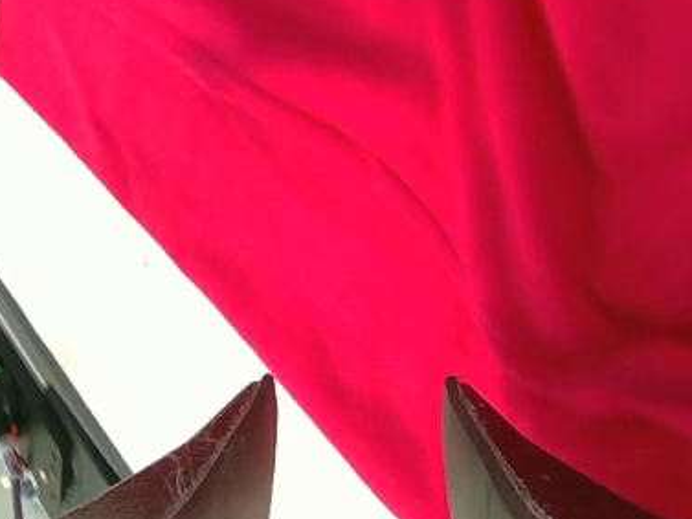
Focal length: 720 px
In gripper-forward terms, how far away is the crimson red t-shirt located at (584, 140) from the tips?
5.0 centimetres
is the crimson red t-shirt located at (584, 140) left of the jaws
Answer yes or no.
no
